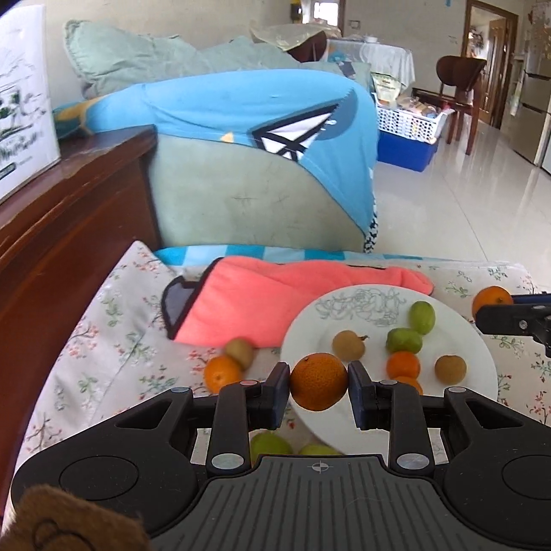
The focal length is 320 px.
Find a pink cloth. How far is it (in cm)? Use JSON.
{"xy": [253, 305], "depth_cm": 30.8}
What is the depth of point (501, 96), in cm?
323.8
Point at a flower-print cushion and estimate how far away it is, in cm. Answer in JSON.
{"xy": [108, 321], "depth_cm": 27.8}
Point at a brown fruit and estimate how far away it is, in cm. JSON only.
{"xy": [239, 352], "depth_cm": 27.1}
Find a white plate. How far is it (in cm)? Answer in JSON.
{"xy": [482, 360], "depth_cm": 28.1}
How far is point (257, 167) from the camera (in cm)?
37.7
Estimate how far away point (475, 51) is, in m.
3.280
